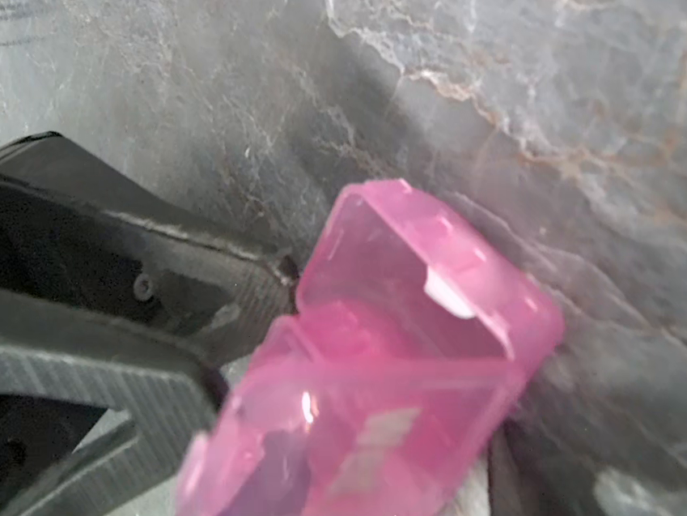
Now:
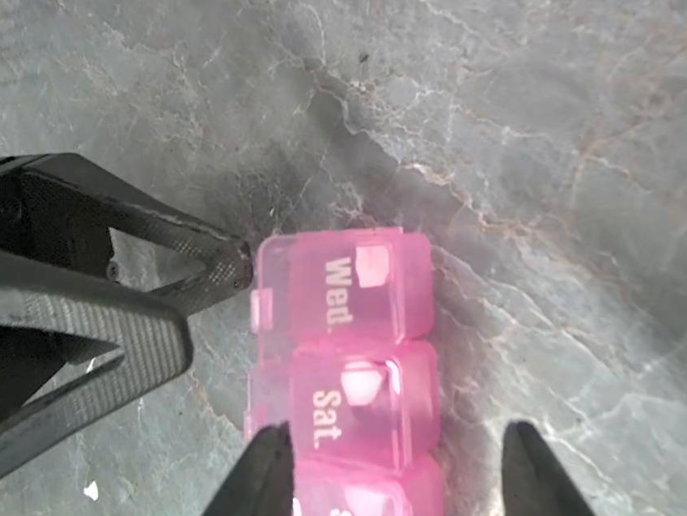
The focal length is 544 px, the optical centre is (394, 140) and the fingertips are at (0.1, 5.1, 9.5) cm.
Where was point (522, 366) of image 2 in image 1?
[591, 383]
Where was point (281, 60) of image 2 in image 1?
out of view
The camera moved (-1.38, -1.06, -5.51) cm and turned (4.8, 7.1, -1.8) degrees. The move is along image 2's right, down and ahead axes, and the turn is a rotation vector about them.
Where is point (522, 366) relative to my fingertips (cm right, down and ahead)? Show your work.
Match in image 1: (591, 383)
Lens distortion: small
Corrected for the turn = (591, 383) rotated by (-4.8, -7.1, 1.8) degrees = (516, 435)
Parallax in y = 435 - 366 = 69 px
Pixels from centre = 435 - 140 = 295 px
Depth = (focal length × move down - pixels from centre × move ahead) / parallax = (544 × (-1.06) - 295 × (-5.51)) / 69 = (-576.64 - (-1625.45)) / 69 = 1048.81 / 69 = 15.2 cm
Right of the camera ≈ 3.6 cm
Down from the camera ≈ 5.9 cm
From the fingertips = (right, down, depth) - fingertips = (3.6, 5.9, 15.2) - (0.1, 5.1, 9.5) = (3.5, 0.8, 5.7) cm
Between the fingers? no
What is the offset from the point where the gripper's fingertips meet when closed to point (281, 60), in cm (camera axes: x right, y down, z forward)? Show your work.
Match in image 1: out of view, so can't triangulate
Depth by eye ≈ 20.1 cm
Right of the camera ≈ -4.2 cm
Down from the camera ≈ -2.8 cm
From the fingertips = (right, down, depth) - fingertips = (-4.2, -2.8, 20.1) - (0.1, 5.1, 9.5) = (-4.3, -7.9, 10.6) cm
Between the fingers? no
